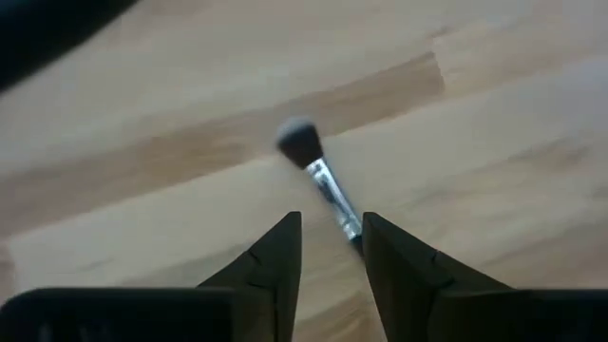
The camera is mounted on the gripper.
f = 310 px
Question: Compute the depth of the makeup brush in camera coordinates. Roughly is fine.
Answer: About 175mm.

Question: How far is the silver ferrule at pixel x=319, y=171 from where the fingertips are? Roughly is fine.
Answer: About 69mm.

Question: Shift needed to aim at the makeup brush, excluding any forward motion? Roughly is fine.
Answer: Left by 15mm, then up by 13mm.

